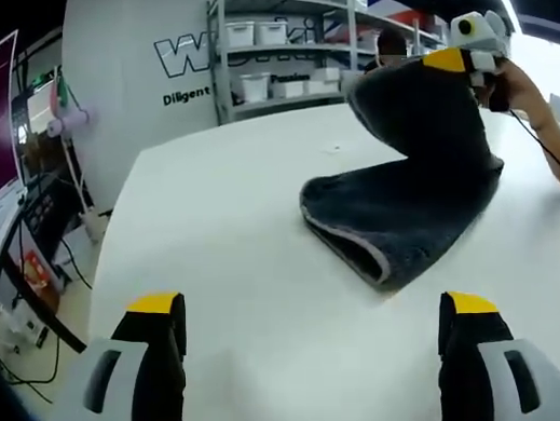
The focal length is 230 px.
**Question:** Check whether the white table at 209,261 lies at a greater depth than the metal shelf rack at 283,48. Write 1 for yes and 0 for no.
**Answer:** 0

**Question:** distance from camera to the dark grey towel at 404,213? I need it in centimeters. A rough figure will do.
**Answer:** I'd estimate 22cm.

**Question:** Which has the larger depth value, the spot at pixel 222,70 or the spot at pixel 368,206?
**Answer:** the spot at pixel 222,70

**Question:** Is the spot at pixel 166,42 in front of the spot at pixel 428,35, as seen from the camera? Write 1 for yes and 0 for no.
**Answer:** 1

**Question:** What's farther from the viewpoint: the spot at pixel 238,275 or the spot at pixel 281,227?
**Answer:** The farther one is the spot at pixel 281,227.

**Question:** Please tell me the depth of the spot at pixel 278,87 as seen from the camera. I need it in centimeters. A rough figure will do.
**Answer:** Close to 218cm.

